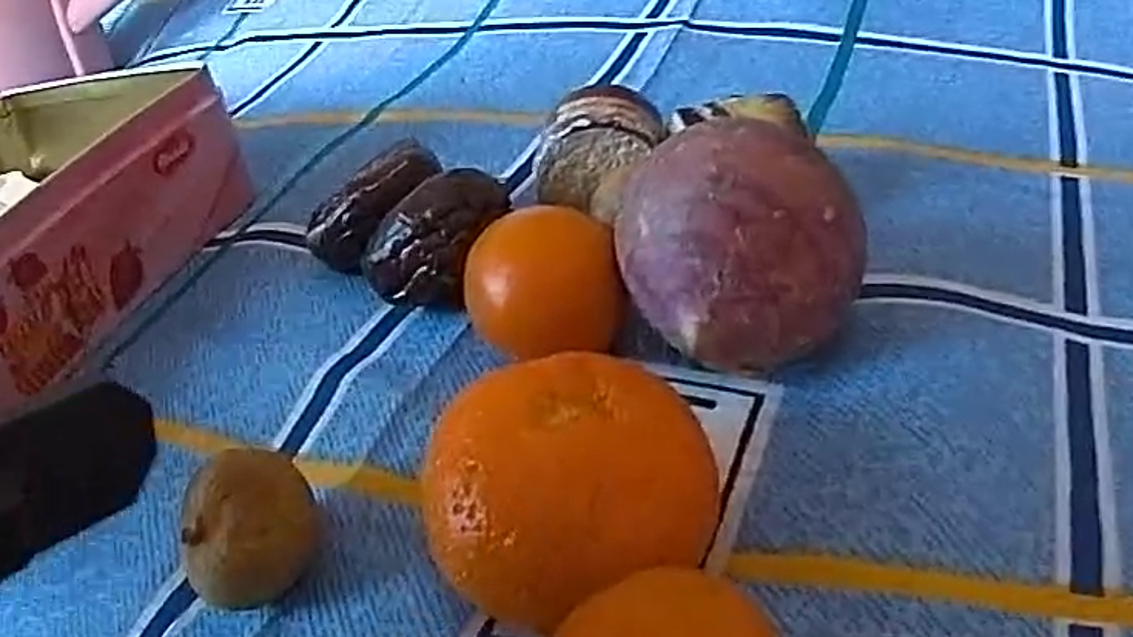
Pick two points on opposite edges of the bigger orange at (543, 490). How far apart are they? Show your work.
Physical size ≈ 4.5 cm
Edges: (429, 542), (700, 421)
Size in the image = √((700 - 429)² + (542 - 421)²) = 297 px
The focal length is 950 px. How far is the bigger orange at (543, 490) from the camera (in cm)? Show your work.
Distance = focal length · physical size / size in the image = 950 · 4.5 / 297 = 14.4 cm
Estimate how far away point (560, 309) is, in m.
0.186
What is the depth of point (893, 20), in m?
0.328
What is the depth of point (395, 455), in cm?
17.9
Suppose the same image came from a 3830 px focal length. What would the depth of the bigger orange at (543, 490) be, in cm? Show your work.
Distance = focal length · physical size / size in the image = 3830 · 4.5 / 297 = 58.0 cm
